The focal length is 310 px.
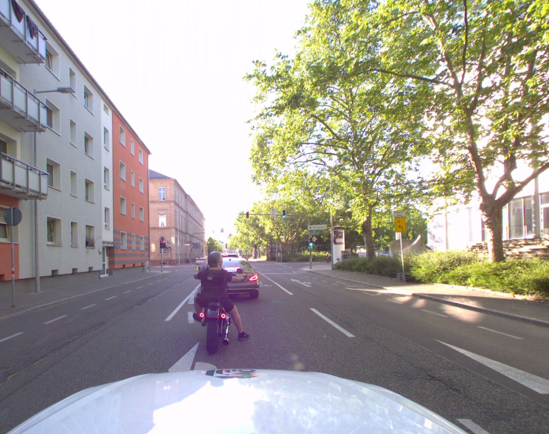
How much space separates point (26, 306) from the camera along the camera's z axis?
8.42 metres

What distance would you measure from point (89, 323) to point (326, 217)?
49.3m

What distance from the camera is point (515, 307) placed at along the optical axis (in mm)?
8988

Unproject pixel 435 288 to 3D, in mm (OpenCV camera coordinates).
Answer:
(6151, 2828, 12956)

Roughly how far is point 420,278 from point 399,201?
28.1 feet

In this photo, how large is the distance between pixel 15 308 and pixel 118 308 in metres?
3.21

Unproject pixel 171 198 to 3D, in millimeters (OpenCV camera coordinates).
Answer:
(-16629, -2976, 47303)

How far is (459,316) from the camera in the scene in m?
7.99

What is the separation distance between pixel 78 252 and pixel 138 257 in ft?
36.0

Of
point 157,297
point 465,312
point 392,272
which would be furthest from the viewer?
point 392,272

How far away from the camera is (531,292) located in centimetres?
1033

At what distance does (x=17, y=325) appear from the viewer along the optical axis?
20.4 feet

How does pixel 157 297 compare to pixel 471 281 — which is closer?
pixel 157 297

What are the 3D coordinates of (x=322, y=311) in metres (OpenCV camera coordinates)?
(1.22, 2.48, 8.17)

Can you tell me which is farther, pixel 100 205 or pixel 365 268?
pixel 365 268

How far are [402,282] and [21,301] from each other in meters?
16.0

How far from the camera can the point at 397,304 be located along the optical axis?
977 centimetres

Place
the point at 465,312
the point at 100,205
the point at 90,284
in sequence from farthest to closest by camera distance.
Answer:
the point at 100,205 → the point at 90,284 → the point at 465,312

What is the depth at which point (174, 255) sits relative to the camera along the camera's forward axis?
46.2m

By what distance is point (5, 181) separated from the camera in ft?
29.4

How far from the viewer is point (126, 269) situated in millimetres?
23213

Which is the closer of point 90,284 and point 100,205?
point 90,284

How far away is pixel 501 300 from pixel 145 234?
2698 cm
